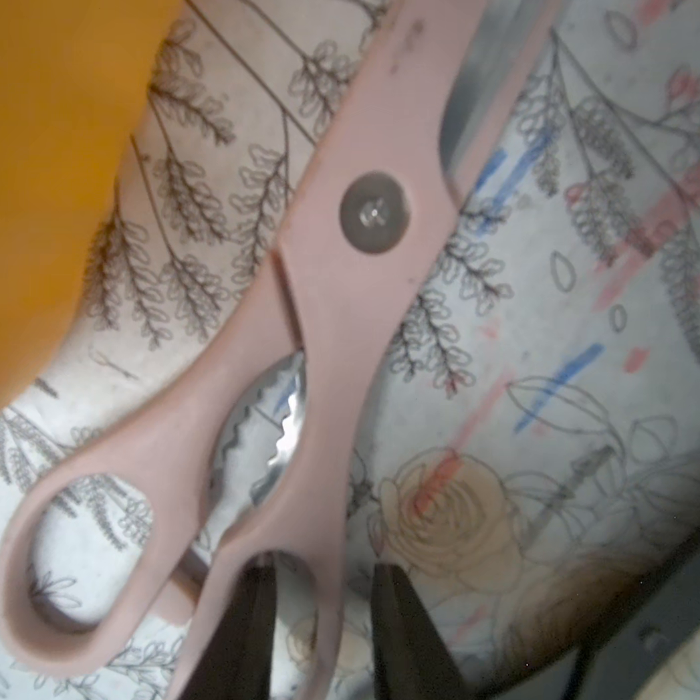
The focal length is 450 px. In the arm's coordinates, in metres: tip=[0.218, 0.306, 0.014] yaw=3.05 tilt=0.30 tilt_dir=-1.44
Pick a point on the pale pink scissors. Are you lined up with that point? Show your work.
Pale pink scissors: at (371, 212)
Where the gripper would land: (325, 590)
Gap right in the picture ≈ 0.008 m
Gap up in the picture ≈ 0.071 m
Picture right, in the arm's axes = (cos(yaw), sin(yaw)) = (cos(3.05), sin(3.05)) = (-0.996, 0.091)
Picture up, in the arm's axes = (-sin(yaw), cos(yaw)) = (-0.091, -0.996)
Move = gap right * picture right + gap up * picture up = 0.008 * (-0.996, 0.091) + 0.071 * (-0.091, -0.996) = (-0.014, -0.070) m
Goal = tip + move = (0.218, 0.306) + (-0.014, -0.070) = (0.204, 0.236) m
Length of the move = sqrt((-0.014)^2 + (-0.070)^2) = 0.071 m
Lined up (within 0.02 m)? 0.071 >= 0.02, so no
